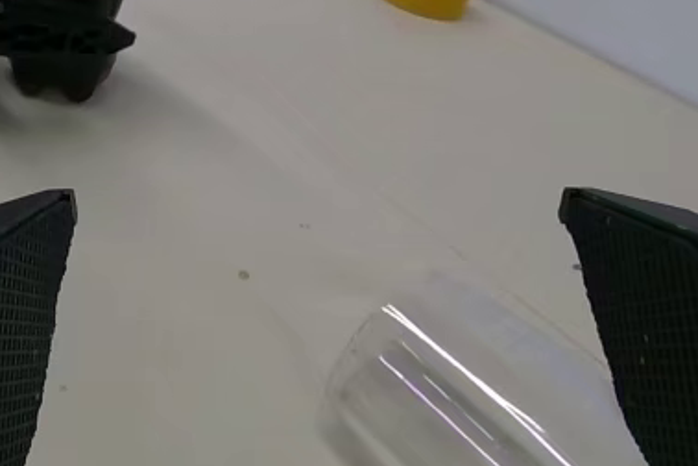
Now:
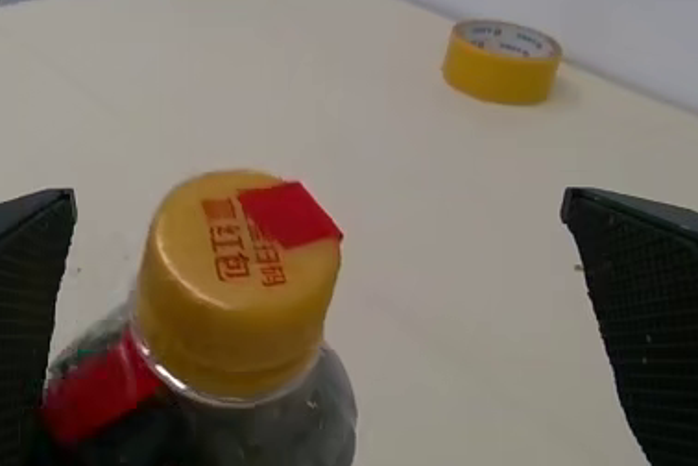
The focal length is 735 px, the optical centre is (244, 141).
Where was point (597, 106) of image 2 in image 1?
[503, 31]
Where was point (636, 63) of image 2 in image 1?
[542, 4]
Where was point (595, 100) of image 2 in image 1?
[503, 28]
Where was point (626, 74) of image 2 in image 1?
[534, 13]
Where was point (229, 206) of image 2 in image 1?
moved
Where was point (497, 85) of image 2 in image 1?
[420, 0]
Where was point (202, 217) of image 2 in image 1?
moved
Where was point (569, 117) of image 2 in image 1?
[477, 35]
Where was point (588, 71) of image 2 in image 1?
[502, 8]
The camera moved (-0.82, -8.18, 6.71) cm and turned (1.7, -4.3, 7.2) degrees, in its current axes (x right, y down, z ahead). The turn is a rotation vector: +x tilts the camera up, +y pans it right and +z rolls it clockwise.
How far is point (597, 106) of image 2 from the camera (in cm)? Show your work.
Match in image 1: (503, 31)
Lens distortion: small
With the camera's turn undone = (503, 31) rotated by (-1.7, 4.3, -7.2) degrees = (550, 14)
Parallax in y = 14 − 106 = -92 px
Pixels from centre = 14 − 141 = -127 px
Depth = (focal length × move down − pixels from centre × move ahead) ÷ parallax = (735 × (-8.18) − (-127) × 6.71) ÷ (-92) = (-6012.3 − (-852.17)) ÷ (-92) = -5160.13 ÷ (-92) = 56.1 cm
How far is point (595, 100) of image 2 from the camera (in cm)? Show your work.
Match in image 1: (503, 28)
Lens distortion: small
With the camera's turn undone = (503, 28) rotated by (-1.7, 4.3, -7.2) degrees = (550, 11)
Parallax in y = 11 − 100 = -89 px
Pixels from centre = 11 − 141 = -130 px
Depth = (focal length × move down − pixels from centre × move ahead) ÷ parallax = (735 × (-8.18) − (-130) × 6.71) ÷ (-89) = (-6012.3 − (-872.3)) ÷ (-89) = -5140 ÷ (-89) = 57.8 cm
